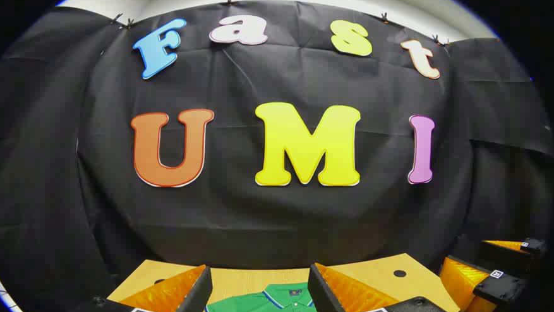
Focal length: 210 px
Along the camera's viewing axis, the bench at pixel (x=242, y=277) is 54.8 centimetres out.
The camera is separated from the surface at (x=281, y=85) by 66.4 centimetres.
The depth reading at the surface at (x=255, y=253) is 60.4 centimetres.
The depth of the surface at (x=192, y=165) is 62.4 centimetres.
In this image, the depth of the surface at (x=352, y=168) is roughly 63.3 centimetres.
